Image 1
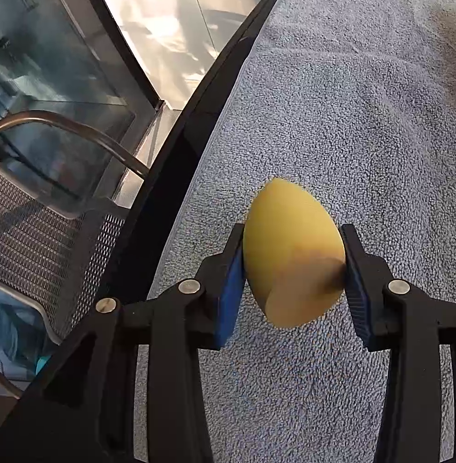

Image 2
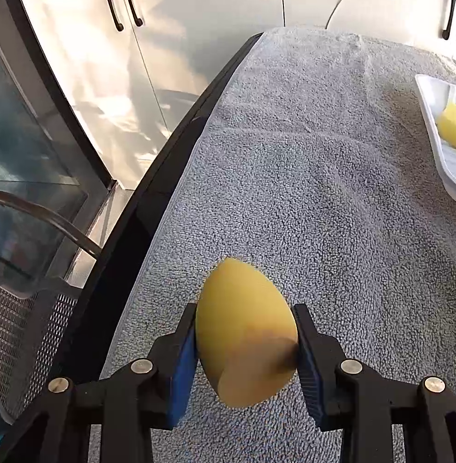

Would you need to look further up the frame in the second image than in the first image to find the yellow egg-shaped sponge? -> No.
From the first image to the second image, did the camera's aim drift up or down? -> Up.
